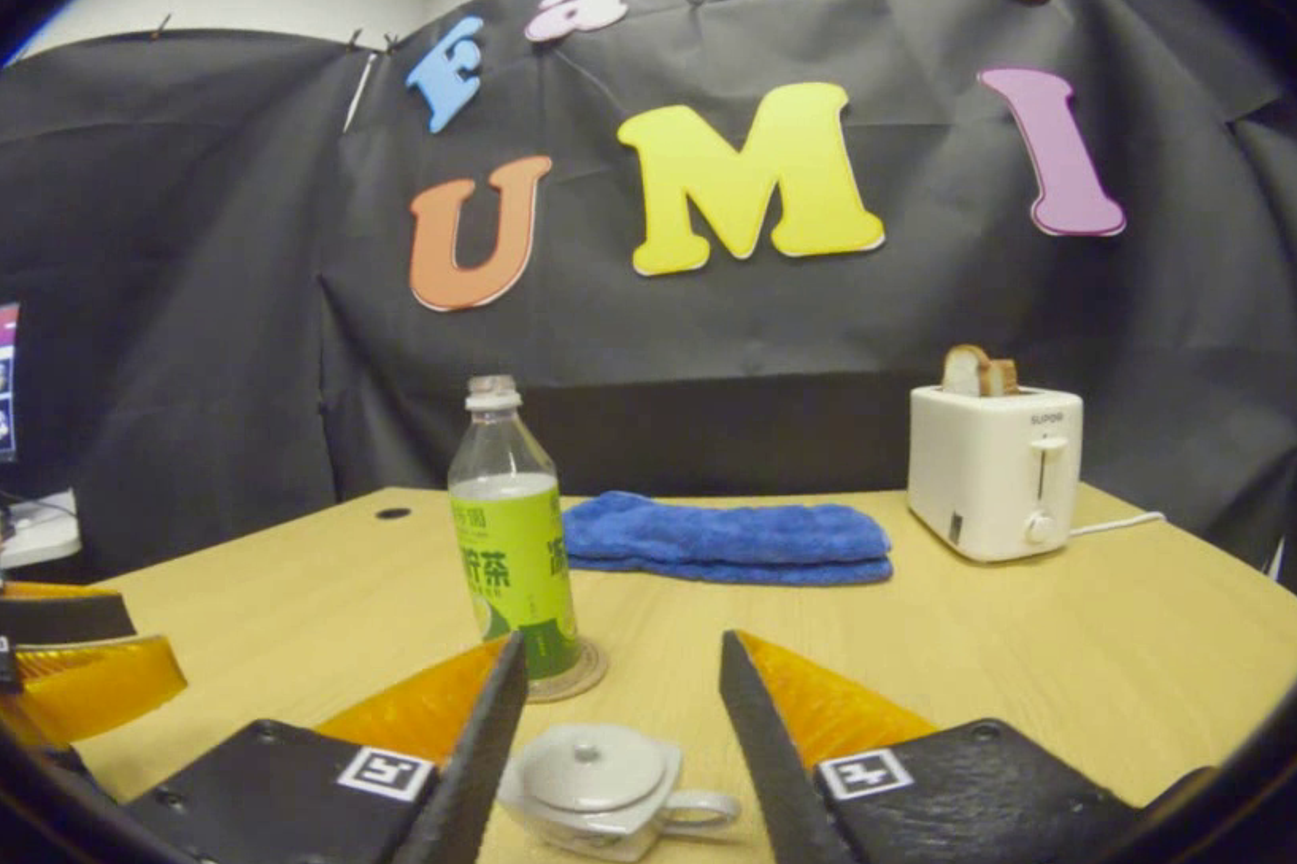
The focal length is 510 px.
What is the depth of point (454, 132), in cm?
88.2
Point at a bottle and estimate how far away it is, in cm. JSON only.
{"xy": [502, 470], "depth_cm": 25.8}
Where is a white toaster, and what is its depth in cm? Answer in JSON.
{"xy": [996, 447], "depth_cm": 33.8}
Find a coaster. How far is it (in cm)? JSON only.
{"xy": [572, 682], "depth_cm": 27.6}
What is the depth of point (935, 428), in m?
0.447
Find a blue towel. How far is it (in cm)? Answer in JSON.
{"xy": [762, 542], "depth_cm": 42.9}
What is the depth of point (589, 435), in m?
0.752
